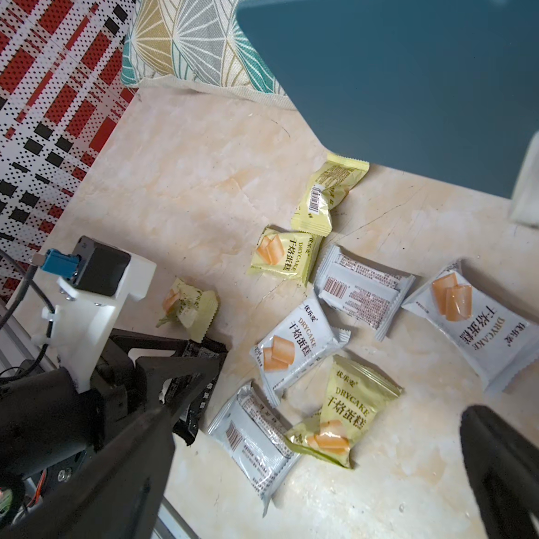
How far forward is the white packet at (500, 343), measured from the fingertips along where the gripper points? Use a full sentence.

Measured along the approach axis, the fingertips are short of the white packet at (500, 343) by 99 millimeters.

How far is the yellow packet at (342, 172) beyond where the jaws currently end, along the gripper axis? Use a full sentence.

The approach depth from the fingertips to the yellow packet at (342, 172) is about 235 millimeters.

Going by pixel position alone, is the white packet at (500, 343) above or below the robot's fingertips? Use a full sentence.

The white packet at (500, 343) appears above the robot's fingertips in the image.

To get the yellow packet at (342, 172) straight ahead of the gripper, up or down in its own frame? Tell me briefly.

Shift up.

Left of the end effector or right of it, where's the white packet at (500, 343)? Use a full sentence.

To line up with the white packet at (500, 343), the gripper must shift right.

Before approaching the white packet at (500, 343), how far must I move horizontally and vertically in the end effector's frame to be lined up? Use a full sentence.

The gripper should go 123 millimeters to the right and 52 millimeters down.

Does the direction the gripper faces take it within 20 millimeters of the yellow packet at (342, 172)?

No.

